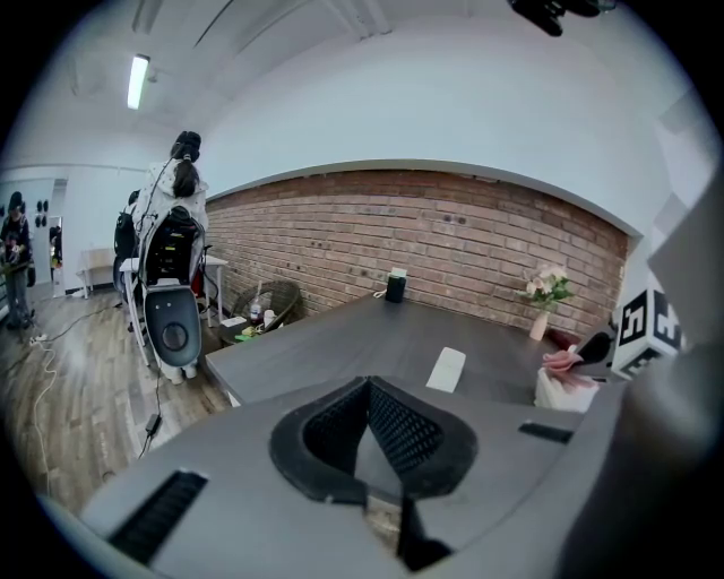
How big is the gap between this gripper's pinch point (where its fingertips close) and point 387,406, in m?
0.030

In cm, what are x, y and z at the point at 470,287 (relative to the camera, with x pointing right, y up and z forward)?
(50.8, 1.3, 75.2)

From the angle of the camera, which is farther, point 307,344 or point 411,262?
point 411,262

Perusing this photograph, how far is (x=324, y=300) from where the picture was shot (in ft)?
3.603

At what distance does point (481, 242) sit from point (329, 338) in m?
0.790

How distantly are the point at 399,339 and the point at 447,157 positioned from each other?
2.521ft

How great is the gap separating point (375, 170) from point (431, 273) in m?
0.664

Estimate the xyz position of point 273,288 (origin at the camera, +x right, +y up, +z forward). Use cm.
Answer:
(-68.5, 1.1, 117.0)

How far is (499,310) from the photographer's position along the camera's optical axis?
70.3 centimetres

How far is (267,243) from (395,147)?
3.844ft

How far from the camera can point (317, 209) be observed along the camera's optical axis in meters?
1.042

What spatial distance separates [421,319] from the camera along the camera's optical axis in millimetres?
612

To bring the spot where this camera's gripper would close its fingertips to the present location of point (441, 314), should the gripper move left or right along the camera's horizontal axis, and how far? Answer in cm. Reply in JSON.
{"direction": "right", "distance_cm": 32.5}

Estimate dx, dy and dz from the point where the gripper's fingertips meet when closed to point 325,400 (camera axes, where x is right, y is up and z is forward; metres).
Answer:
(-0.028, -0.001, -0.036)

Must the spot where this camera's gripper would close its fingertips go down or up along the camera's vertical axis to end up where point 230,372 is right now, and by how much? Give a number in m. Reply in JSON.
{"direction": "down", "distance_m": 0.072}

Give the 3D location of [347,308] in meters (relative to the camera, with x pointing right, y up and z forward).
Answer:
(-0.063, -0.064, 0.602)

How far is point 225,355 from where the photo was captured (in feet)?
0.764

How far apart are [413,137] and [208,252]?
270.2 centimetres

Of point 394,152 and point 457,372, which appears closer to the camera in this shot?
point 457,372

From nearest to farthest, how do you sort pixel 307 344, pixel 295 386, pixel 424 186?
pixel 295 386
pixel 307 344
pixel 424 186

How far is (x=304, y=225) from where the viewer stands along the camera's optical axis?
1.095 meters

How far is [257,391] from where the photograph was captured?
188 mm

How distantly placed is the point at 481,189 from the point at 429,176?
0.267 metres

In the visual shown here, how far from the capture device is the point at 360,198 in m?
0.914

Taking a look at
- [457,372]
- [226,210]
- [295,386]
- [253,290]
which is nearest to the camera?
[295,386]

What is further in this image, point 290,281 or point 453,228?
point 290,281

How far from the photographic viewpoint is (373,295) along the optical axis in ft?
2.707
